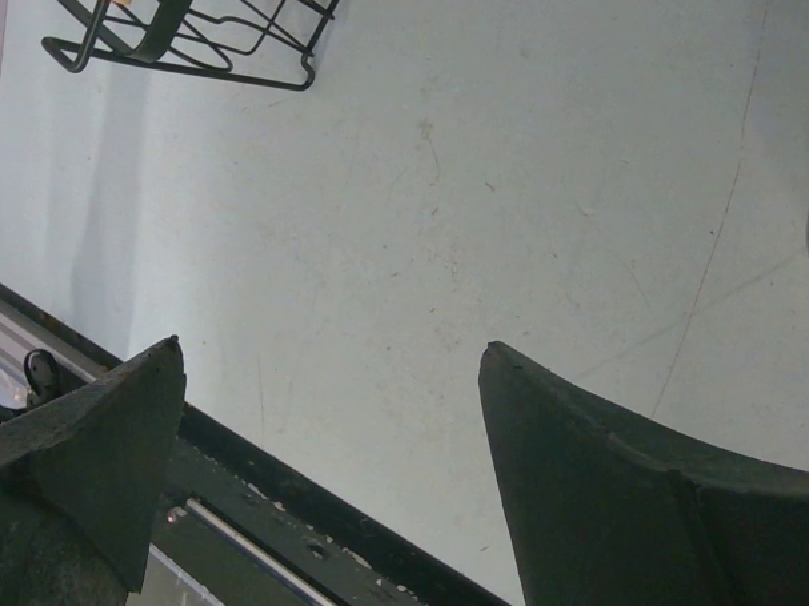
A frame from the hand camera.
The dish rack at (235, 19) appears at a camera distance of 435 mm.
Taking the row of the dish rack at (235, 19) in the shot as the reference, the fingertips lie below it.
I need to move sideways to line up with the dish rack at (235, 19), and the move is 75 mm to the left.
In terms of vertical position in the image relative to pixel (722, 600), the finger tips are further up.
